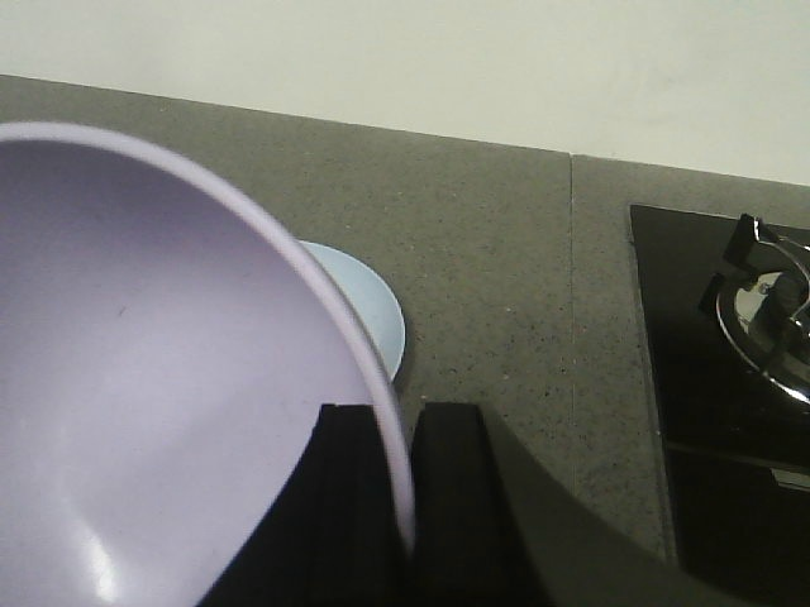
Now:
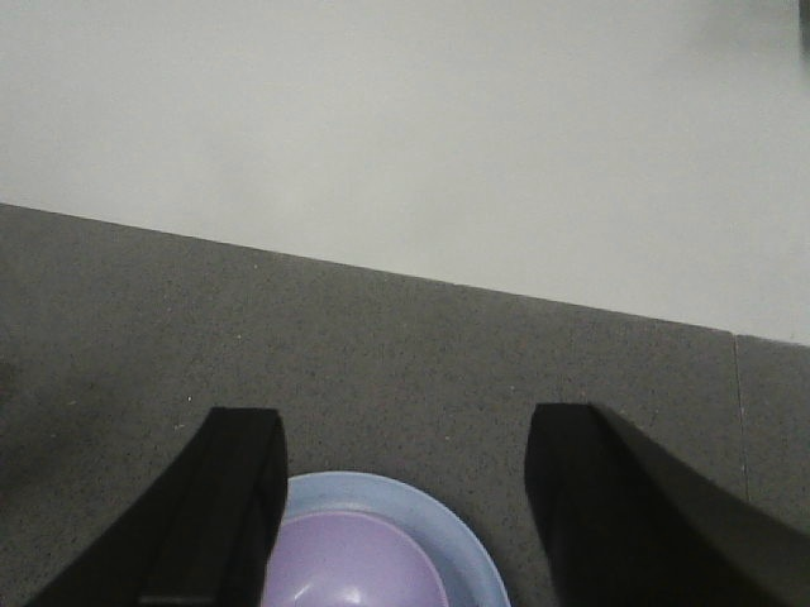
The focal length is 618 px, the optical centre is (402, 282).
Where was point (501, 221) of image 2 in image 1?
[387, 60]
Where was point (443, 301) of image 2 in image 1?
[339, 136]
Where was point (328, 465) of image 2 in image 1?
hidden
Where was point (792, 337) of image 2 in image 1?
[613, 153]
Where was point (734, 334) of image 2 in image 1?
[571, 154]
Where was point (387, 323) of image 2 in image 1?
[291, 151]
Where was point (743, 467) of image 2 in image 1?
[569, 234]
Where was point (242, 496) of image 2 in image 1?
on the gripper
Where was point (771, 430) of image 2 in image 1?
[591, 212]
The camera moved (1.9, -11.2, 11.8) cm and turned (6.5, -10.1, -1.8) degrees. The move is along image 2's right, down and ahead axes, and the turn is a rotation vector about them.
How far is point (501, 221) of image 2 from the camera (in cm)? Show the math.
Same point in image 1: (387, 60)
Lens distortion: small
Without the rotation = (387, 60) rotated by (-6.5, 10.1, 1.8) degrees = (501, 136)
Disparity in y = 136 - 221 = -85 px
Pixels from centre = 136 - 282 = -146 px
Depth = (focal length * move down - pixels from centre * move ahead) / disparity = (618 * (-11.2) - (-146) * 11.8) / (-85) = (-6921.6 - (-1722.8)) / (-85) = -5198.8 / (-85) = 61.2 cm
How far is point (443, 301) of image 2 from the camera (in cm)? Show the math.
Same point in image 1: (339, 136)
Lens distortion: small
Without the rotation = (339, 136) rotated by (-6.5, 10.1, 1.8) degrees = (452, 209)
Disparity in y = 209 - 301 = -92 px
Pixels from centre = 209 - 282 = -73 px
Depth = (focal length * move down - pixels from centre * move ahead) / disparity = (618 * (-11.2) - (-73) * 11.8) / (-92) = (-6921.6 - (-861.4)) / (-92) = -6060.2 / (-92) = 65.9 cm
